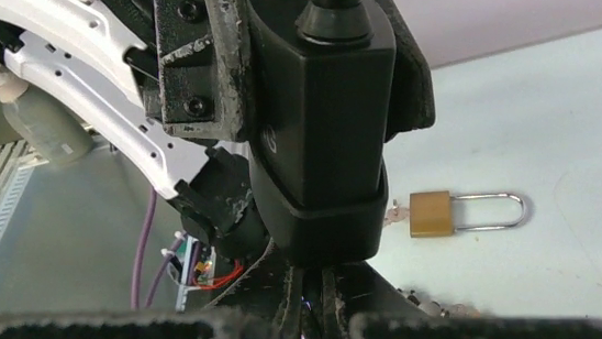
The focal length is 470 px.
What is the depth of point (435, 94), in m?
0.670
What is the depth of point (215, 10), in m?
0.095
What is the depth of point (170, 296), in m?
0.574
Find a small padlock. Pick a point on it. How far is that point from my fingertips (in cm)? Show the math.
Where the fingertips would meet: at (315, 225), depth ≈ 14.9 cm
Small padlock: at (431, 204), depth ≈ 53.5 cm
Forward = object depth - fingertip depth = 53.5 - 14.9 = 38.6 cm
Right of the fingertips ≈ 13.0 cm
Down from the fingertips ≈ 2.1 cm
Distance = sqrt(forward^2 + right^2 + down^2) = sqrt(38.6^2 + 13.0^2 + 2.1^2) = 40.8 cm
